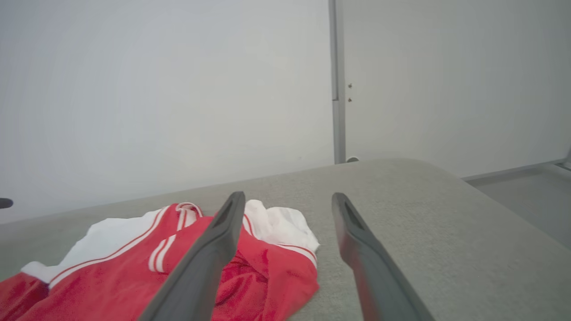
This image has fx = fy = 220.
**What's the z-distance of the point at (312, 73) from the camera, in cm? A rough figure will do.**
About 51 cm from the camera.

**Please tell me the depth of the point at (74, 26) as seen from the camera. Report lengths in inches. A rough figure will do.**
About 16 in from the camera.

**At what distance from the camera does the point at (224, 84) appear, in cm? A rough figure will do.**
Close to 49 cm.

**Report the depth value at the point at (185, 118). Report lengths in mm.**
Maybe 506 mm.

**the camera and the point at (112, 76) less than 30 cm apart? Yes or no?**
No

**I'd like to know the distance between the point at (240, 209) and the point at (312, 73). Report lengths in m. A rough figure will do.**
Around 0.47 m.

